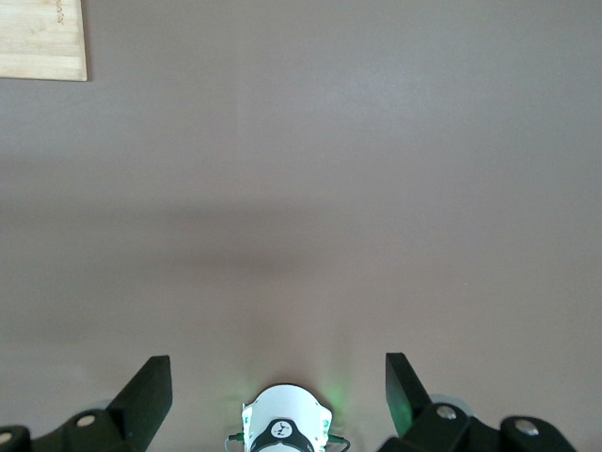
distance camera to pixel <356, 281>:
69 cm
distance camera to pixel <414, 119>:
62 cm
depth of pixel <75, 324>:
74 cm
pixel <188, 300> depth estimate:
72 cm
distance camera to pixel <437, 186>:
64 cm
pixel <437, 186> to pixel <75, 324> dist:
76 cm
